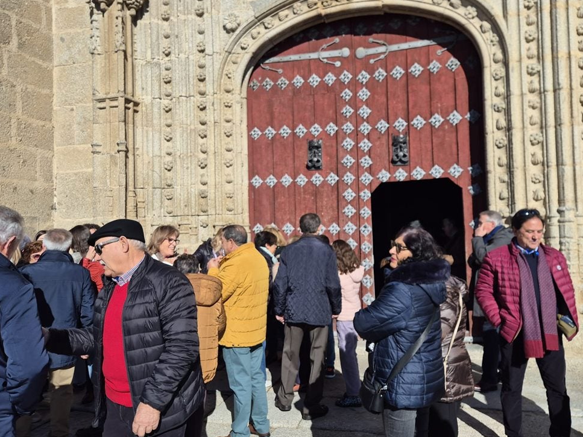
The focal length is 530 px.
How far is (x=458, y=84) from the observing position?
665 cm

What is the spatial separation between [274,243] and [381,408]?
272cm

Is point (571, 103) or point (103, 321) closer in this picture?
point (103, 321)

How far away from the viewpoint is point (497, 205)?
19.9 feet

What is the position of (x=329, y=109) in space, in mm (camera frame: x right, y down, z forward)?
(521, -1492, 7174)

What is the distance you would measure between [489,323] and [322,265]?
1.67 metres

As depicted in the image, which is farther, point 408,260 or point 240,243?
point 240,243

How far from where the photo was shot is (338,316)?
15.5 ft

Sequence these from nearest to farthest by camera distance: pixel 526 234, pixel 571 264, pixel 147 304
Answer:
pixel 147 304 → pixel 526 234 → pixel 571 264

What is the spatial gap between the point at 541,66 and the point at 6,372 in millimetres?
5892

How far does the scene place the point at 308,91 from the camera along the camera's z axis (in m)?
7.30

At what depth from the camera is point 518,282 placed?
3337 millimetres

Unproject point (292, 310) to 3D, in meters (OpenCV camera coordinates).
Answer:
(0.01, 0.76, 4.40)

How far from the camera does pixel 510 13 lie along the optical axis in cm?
602

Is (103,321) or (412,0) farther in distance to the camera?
(412,0)

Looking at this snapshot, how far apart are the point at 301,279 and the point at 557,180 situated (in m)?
3.32

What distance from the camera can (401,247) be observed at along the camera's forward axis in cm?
274

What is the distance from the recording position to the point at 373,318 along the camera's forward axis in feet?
8.65

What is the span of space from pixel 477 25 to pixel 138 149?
469 centimetres

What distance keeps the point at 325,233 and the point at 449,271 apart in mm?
4466

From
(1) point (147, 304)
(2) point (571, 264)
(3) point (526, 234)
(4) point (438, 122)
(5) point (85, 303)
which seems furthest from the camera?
(4) point (438, 122)

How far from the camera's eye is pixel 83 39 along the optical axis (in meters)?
7.43

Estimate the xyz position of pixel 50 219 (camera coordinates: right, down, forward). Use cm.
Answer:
(-336, 1, 751)
